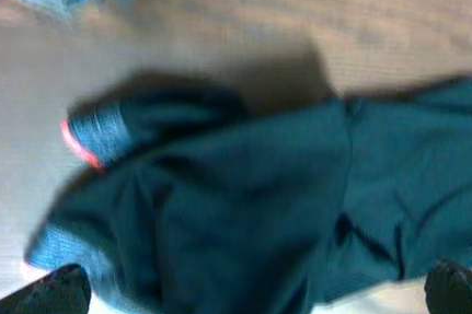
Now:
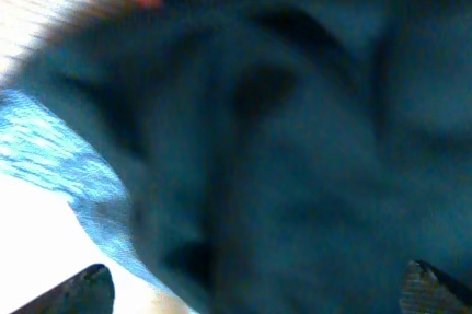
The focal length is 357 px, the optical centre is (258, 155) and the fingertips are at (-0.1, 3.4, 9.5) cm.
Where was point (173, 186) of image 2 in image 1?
[135, 253]
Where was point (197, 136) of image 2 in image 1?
[140, 224]
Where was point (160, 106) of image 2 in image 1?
[119, 215]
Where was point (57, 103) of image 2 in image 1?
[70, 227]
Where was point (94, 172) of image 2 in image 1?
[95, 258]
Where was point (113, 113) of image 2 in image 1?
[97, 224]
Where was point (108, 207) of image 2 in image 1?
[106, 275]
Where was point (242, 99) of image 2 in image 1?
[156, 200]
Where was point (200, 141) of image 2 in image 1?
[143, 227]
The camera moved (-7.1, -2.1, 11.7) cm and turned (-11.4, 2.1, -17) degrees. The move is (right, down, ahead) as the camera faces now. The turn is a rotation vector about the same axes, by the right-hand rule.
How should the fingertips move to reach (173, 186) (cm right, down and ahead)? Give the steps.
In image 1: (135, 253)
Lens distortion: small
With the camera's turn undone = (135, 253) rotated by (11.4, -2.1, 17) degrees = (111, 140)
Disparity in x = 111 − 173 = -62 px
Pixels from centre = 111 − 258 = -147 px
Depth = (focal length × move right − pixels from centre × move ahead) / disparity = (357 × (-7.1) − (-147) × 11.7) / (-62) = (-2534.7 − (-1719.9)) / (-62) = -814.8 / (-62) = 13.1 cm
Right of the camera = (x − centre x) × depth / focal length = (173 − 258) × 13.1 / 357 = -3.1 cm
Down from the camera = (y − centre y) × depth / focal length = (186 − 155) × 13.1 / 357 = 1.1 cm
Offset = (right, down, depth) − fingertips = (-3.1, 1.1, 13.1) − (-0.1, 3.4, 9.5) = (-3.0, -2.3, 3.6) cm
Is that point where the fingertips would close? no
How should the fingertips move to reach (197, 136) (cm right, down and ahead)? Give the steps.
In image 1: (140, 224)
Lens distortion: small
With the camera's turn undone = (140, 224) rotated by (11.4, -2.1, 17) degrees = (122, 114)
Disparity in x = 122 − 197 = -75 px
Pixels from centre = 122 − 258 = -136 px
Depth = (focal length × move right − pixels from centre × move ahead) / disparity = (357 × (-7.1) − (-136) × 11.7) / (-75) = (-2534.7 − (-1591.2)) / (-75) = -943.5 / (-75) = 12.6 cm
Right of the camera = (x − centre x) × depth / focal length = (197 − 258) × 12.6 / 357 = -2.2 cm
Down from the camera = (y − centre y) × depth / focal length = (136 − 155) × 12.6 / 357 = -0.7 cm
Offset = (right, down, depth) − fingertips = (-2.2, -0.7, 12.6) − (-0.1, 3.4, 9.5) = (-2.1, -4.1, 3.1) cm
Is that point where the fingertips would close? no
